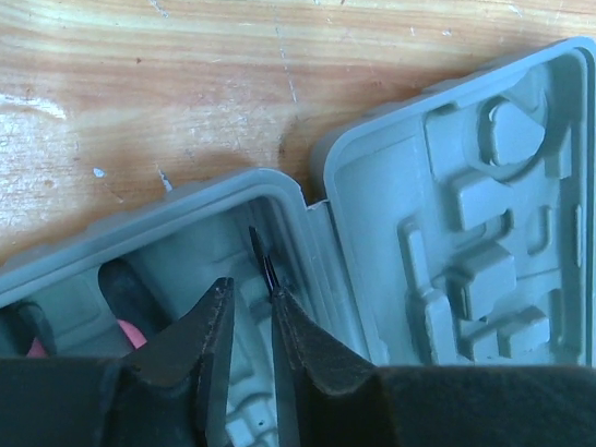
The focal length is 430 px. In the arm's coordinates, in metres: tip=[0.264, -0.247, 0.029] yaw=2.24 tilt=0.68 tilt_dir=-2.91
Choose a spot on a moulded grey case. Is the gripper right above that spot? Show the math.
Moulded grey case: at (444, 250)
Where the gripper would land: (242, 282)
Error right in the image: about 0.093 m
Error up in the image: about 0.006 m
Image right, in the arm's axes = (cos(yaw), sin(yaw)) = (cos(2.24), sin(2.24)) = (-0.620, 0.784)
Image up, in the arm's axes = (-sin(yaw), cos(yaw)) = (-0.784, -0.620)
Move = error right * image right + error up * image up = 0.093 * (-0.620, 0.784) + 0.006 * (-0.784, -0.620) = (-0.062, 0.069) m
New position = tip + move = (0.264, -0.247) + (-0.062, 0.069) = (0.202, -0.178) m
Length of the move = sqrt((-0.062)^2 + 0.069^2) = 0.093 m
Lined up (within 0.02 m)? 0.093 >= 0.02, so no
